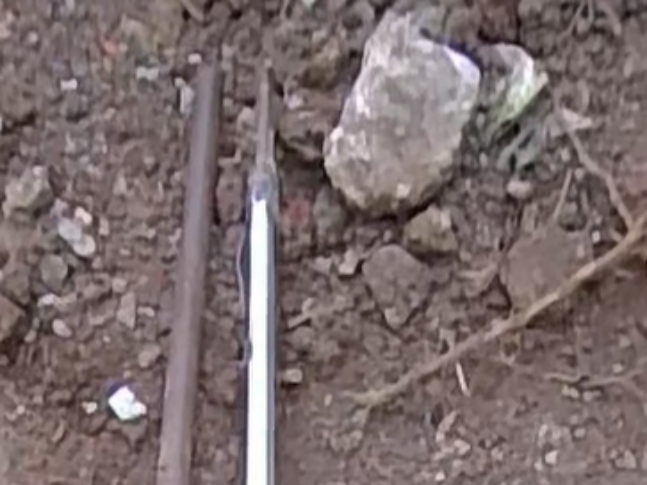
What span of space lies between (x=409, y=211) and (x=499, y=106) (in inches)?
5.13

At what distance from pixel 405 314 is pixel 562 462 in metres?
0.160

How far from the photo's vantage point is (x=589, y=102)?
93.3 cm

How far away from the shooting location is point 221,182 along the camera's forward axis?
0.926 metres

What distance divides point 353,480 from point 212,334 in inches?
5.99

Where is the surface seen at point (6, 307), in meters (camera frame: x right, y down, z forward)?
(-0.223, 0.046, 0.850)

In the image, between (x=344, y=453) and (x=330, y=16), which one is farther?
(x=330, y=16)

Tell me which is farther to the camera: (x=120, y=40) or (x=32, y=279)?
(x=120, y=40)

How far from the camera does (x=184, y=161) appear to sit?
0.950 meters

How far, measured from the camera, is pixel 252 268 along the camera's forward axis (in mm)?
906

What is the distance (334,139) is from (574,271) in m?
0.207

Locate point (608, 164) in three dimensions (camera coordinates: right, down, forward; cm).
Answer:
(21.7, -5.9, 89.2)

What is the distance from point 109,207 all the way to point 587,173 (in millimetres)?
366

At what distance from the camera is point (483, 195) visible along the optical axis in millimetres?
905

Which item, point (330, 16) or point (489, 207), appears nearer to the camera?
point (489, 207)

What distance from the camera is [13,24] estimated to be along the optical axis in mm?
972

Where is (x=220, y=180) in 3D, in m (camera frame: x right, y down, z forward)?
(-0.079, -0.047, 0.928)

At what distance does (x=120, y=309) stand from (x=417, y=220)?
23.2cm

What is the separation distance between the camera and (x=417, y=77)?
93.0 cm

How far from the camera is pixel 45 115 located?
946mm

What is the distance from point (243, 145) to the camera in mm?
962
